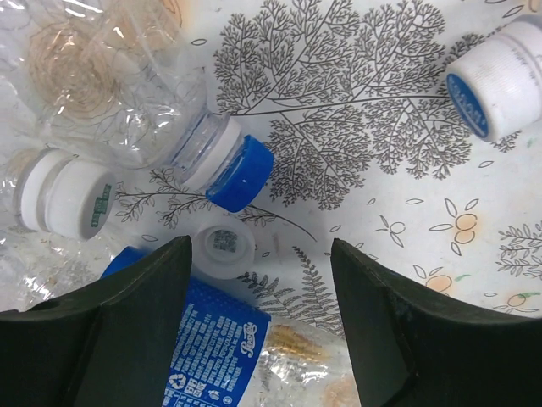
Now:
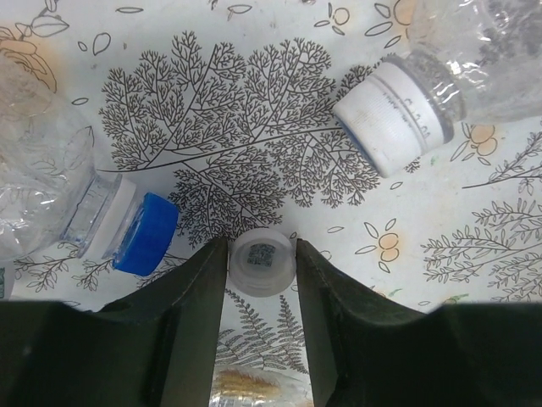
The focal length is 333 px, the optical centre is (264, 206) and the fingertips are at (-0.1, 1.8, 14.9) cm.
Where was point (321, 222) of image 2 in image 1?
[401, 192]
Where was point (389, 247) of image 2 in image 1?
[466, 228]
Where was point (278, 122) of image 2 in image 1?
[379, 84]
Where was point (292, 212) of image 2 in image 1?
[375, 177]
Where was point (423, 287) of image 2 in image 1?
[492, 277]
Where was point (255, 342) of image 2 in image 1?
[312, 306]
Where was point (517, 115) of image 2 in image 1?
out of view
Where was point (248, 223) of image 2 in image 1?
[330, 182]
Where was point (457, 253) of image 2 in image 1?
[537, 246]
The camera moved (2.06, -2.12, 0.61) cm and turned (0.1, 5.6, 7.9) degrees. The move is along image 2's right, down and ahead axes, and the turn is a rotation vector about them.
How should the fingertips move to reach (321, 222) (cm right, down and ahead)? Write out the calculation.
Same point in image 1: (401, 192)
Lens distortion: small
Without the rotation = (401, 192) rotated by (-0.1, -5.6, -7.9) degrees = (361, 177)
Shift in y = 177 - 222 = -45 px
Pixels from centre = 177 - 206 = -29 px
Depth = (focal length · move down - pixels from centre · move ahead) / shift = (333 · (-2.12) - (-29) · 0.61) / (-45) = (-705.96 - (-17.69)) / (-45) = -688.27 / (-45) = 15.3 cm
Right of the camera = (x - centre x) · depth / focal length = (321 - 264) · 15.3 / 333 = 2.6 cm
Down from the camera = (y - centre y) · depth / focal length = (222 - 206) · 15.3 / 333 = 0.7 cm
From the fingertips = (right, down, depth) - fingertips = (2.6, 0.7, 15.3) - (-0.1, 1.8, 14.9) = (2.7, -1.1, 0.4) cm
Is that point where the fingertips would close? maybe
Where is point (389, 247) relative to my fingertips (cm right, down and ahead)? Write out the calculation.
Same point in image 1: (466, 228)
Lens distortion: small
Without the rotation = (466, 228) rotated by (-0.1, -5.6, -7.9) degrees = (425, 203)
Shift in y = 203 - 247 = -44 px
Pixels from centre = 203 - 206 = -3 px
Depth = (focal length · move down - pixels from centre · move ahead) / shift = (333 · (-2.12) - (-3) · 0.61) / (-44) = (-705.96 - (-1.83)) / (-44) = -704.13 / (-44) = 16.0 cm
Right of the camera = (x - centre x) · depth / focal length = (389 - 264) · 16.0 / 333 = 6.0 cm
Down from the camera = (y - centre y) · depth / focal length = (247 - 206) · 16.0 / 333 = 2.0 cm
From the fingertips = (right, down, depth) - fingertips = (6.0, 2.0, 16.0) - (-0.1, 1.8, 14.9) = (6.1, 0.2, 1.1) cm
Is that point where the fingertips would close? no
